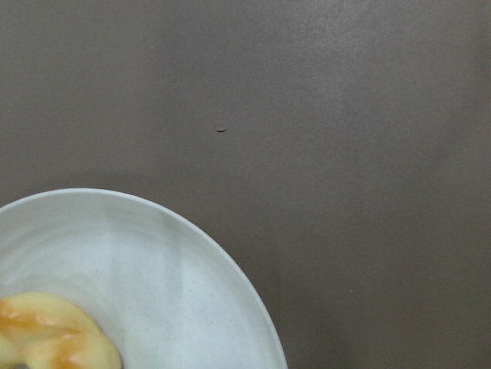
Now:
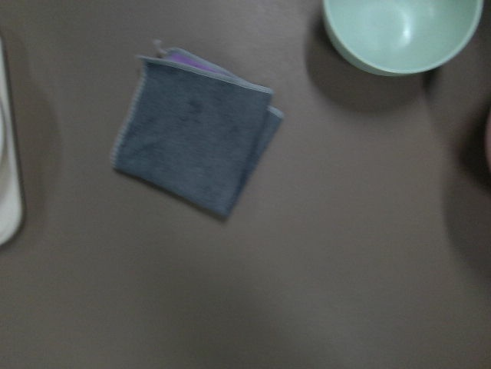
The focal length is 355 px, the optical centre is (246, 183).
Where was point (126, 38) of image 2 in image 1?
out of view
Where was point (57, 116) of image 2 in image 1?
out of view
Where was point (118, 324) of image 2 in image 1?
out of view
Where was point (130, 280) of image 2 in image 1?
out of view
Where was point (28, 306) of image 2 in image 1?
out of view
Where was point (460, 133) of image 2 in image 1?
out of view
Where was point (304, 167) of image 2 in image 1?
out of view
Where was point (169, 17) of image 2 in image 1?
out of view
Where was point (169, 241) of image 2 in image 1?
out of view
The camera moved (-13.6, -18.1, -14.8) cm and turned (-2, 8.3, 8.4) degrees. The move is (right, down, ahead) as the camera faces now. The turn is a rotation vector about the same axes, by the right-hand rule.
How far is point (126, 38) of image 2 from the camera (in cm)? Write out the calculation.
Same point in image 1: out of view, so can't triangulate
Estimated depth ≈ 34.7 cm
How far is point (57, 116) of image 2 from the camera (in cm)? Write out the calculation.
Same point in image 1: out of view, so can't triangulate
Estimated depth ≈ 34.3 cm
